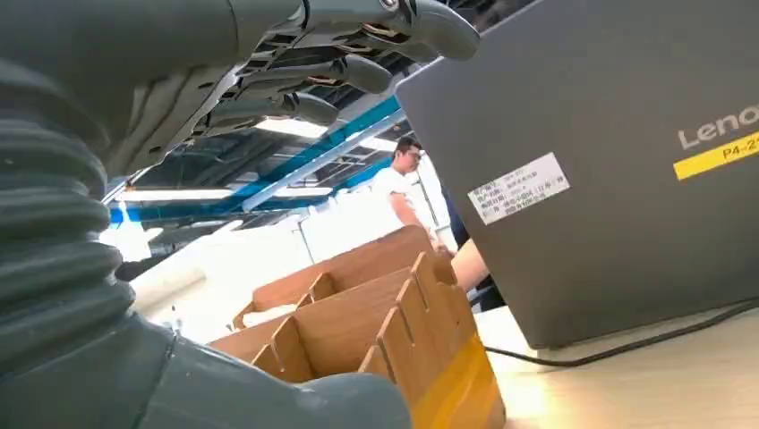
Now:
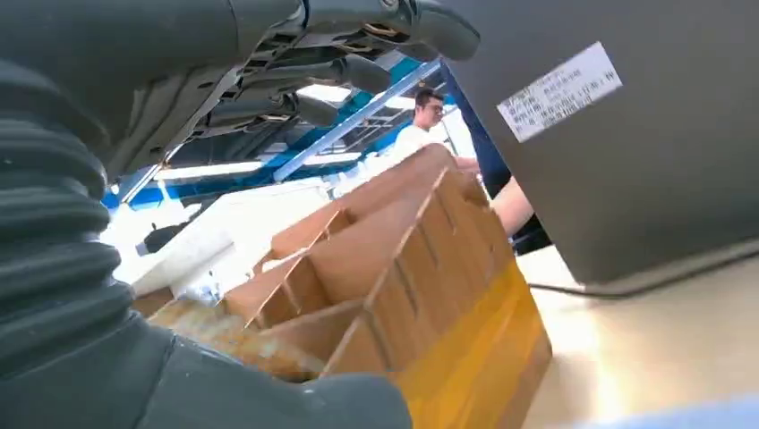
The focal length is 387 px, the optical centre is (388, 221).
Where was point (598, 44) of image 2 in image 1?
[551, 154]
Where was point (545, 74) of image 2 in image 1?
[509, 173]
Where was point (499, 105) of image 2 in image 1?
[470, 193]
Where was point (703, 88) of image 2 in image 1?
[632, 197]
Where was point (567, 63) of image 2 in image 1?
[526, 165]
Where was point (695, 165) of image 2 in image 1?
[627, 257]
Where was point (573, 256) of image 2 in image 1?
[527, 322]
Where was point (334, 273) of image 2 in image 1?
[316, 335]
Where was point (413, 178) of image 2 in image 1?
[393, 252]
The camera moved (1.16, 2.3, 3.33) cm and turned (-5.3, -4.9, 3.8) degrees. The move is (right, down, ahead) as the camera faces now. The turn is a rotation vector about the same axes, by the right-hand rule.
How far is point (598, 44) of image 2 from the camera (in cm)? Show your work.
Match in image 1: (551, 154)
Lens distortion: small
With the camera's turn undone = (551, 154) rotated by (5.3, 4.9, -3.8) degrees = (589, 100)
Shift in y = 100 - 44 = 56 px
Pixels from centre = 100 - 221 = -121 px
Depth = (focal length * move down - pixels from centre * move ahead) / shift = (387 * 2.3 - (-121) * 3.33) / 56 = (890.1 - (-402.93)) / 56 = 1293.03 / 56 = 23.1 cm
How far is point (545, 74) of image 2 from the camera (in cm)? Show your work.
Match in image 1: (509, 173)
Lens distortion: small
With the camera's turn undone = (509, 173) rotated by (5.3, 4.9, -3.8) degrees = (544, 125)
Shift in y = 125 - 74 = 51 px
Pixels from centre = 125 - 221 = -96 px
Depth = (focal length * move down - pixels from centre * move ahead) / shift = (387 * 2.3 - (-96) * 3.33) / 51 = (890.1 - (-319.68)) / 51 = 1209.78 / 51 = 23.7 cm
